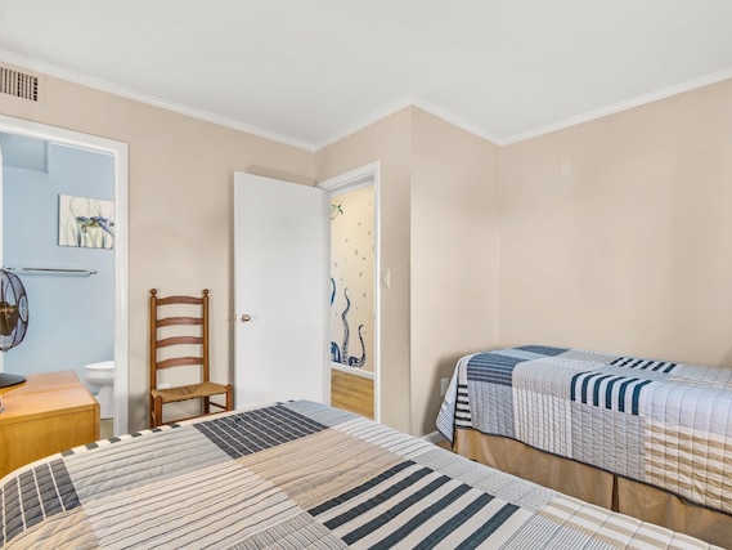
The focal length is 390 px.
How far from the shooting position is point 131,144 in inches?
102

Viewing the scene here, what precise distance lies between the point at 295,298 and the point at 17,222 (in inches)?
101

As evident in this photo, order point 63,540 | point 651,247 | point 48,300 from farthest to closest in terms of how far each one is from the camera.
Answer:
1. point 48,300
2. point 651,247
3. point 63,540

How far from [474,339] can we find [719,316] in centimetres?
152

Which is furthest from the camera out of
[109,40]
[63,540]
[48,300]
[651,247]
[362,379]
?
[362,379]

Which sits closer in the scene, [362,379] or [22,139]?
[22,139]

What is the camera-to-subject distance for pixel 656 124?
8.23ft

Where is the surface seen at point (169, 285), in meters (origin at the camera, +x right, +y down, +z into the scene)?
(-1.35, 0.07, 2.72)

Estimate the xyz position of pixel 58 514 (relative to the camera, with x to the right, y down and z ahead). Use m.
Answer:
(-0.64, 0.50, 0.84)

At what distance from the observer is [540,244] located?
3.10m

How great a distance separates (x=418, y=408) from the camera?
2.67m

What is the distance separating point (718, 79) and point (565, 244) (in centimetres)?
129

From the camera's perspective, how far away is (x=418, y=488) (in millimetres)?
940

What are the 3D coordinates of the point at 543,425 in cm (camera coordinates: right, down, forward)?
(95, 80, 205)

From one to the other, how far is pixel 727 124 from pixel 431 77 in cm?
177

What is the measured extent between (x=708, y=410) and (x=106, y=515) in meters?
2.07

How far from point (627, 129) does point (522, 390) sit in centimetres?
195

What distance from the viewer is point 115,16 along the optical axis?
6.10 ft

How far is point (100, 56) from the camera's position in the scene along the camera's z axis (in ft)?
7.17

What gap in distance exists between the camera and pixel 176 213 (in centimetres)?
275

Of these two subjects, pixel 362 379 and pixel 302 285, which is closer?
pixel 302 285

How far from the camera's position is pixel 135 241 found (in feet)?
8.46

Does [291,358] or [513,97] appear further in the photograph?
[291,358]
